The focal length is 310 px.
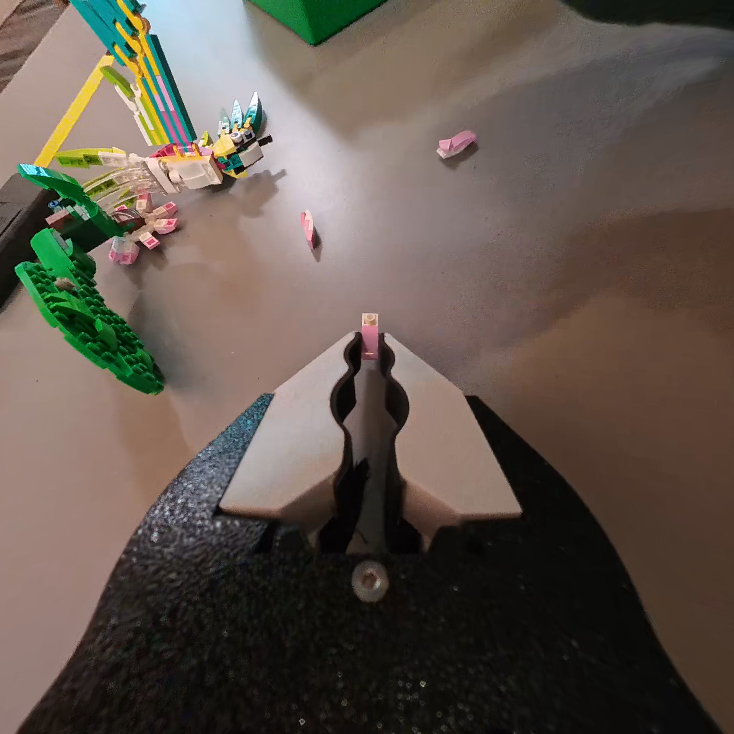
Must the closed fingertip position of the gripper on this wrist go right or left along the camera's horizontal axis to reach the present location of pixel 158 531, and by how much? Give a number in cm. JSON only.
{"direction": "left", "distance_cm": 4.1}

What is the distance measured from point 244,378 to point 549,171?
212 millimetres

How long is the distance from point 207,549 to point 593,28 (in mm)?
363

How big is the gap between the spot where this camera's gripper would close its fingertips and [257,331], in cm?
7.1

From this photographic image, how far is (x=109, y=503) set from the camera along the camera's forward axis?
16.1 centimetres

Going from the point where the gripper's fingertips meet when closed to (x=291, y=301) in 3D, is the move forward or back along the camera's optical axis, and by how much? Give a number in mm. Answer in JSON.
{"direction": "forward", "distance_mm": 32}

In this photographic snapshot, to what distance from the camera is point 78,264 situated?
7.20 inches

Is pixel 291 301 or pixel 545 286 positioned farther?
pixel 291 301

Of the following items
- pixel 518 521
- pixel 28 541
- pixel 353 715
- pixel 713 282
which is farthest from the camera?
pixel 28 541

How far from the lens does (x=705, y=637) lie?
10.0cm

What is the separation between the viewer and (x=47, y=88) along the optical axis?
375mm

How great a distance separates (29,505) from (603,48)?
0.451 meters

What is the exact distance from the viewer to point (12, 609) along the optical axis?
0.495 ft

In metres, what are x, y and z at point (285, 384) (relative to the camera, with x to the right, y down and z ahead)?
(-0.026, 0.006, 0.100)

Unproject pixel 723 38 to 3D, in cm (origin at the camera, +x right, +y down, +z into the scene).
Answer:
(21.6, -20.0, 18.7)

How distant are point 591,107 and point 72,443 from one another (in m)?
0.371

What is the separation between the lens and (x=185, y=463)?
16.0 cm

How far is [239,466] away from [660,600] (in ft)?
0.476

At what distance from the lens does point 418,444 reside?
0.259 ft

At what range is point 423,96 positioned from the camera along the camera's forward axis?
226 millimetres

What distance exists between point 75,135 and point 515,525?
0.497 meters

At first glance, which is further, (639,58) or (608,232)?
(639,58)

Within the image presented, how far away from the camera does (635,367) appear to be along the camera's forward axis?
0.435ft

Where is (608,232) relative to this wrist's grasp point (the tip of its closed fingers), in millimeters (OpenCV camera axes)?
(123, -54, 5)

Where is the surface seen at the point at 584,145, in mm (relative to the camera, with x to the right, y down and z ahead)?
(127, -130, 181)

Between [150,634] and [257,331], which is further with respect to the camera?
[257,331]

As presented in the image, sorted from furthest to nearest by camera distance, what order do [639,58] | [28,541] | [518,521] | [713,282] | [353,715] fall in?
[639,58], [28,541], [713,282], [518,521], [353,715]
